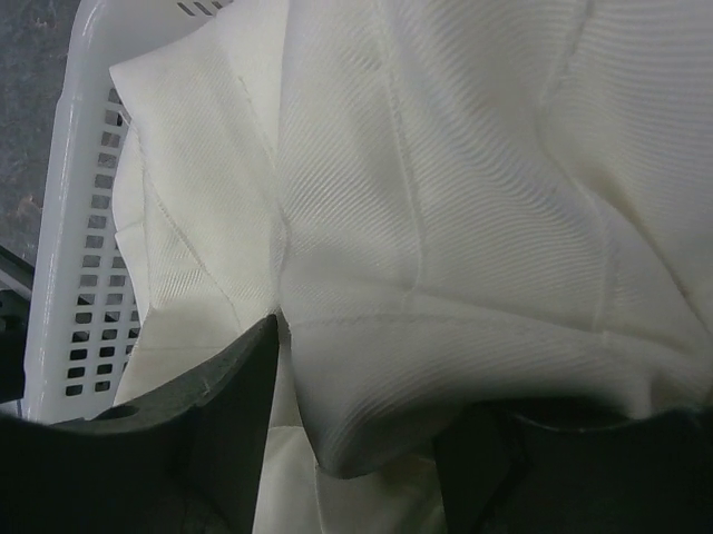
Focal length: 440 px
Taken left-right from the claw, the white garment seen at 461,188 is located 22 millimetres to the right.
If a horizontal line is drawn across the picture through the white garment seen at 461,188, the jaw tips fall below it.
